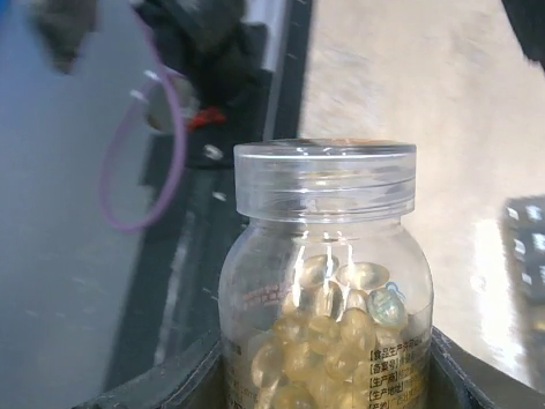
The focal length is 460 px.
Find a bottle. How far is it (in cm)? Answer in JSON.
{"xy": [327, 289], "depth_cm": 8.7}
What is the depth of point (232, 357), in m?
0.099
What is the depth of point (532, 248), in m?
0.353
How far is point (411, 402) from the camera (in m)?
0.099
